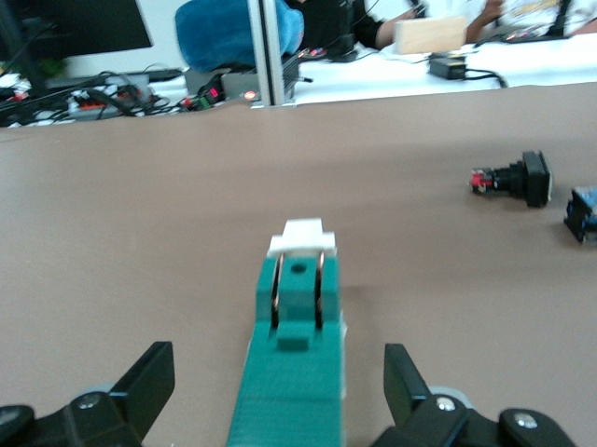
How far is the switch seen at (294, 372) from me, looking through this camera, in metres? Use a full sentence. Relative to the camera, the switch seen at (294, 372) sits at a depth of 0.157m.
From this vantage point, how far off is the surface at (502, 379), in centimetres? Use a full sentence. Seen from the camera, the surface at (502, 379) lies at a depth of 17.9cm.
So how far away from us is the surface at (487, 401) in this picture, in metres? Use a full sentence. In camera coordinates, the surface at (487, 401) has a depth of 0.170m.
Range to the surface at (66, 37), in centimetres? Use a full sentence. In camera coordinates, the surface at (66, 37) has a depth of 88.9cm.
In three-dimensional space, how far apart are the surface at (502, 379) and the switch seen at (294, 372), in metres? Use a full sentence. The surface at (502, 379) and the switch seen at (294, 372) sit about 0.106m from each other.
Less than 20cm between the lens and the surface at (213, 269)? No.
